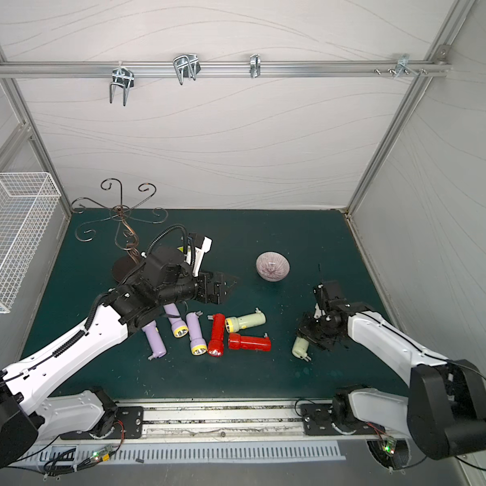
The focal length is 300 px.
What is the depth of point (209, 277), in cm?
62.2
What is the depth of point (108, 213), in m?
0.789
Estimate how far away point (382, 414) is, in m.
0.555
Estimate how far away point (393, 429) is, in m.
0.530
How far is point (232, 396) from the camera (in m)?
0.794
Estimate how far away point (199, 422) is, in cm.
76.4
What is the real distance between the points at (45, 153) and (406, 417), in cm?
118.2
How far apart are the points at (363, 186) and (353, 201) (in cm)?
9.0
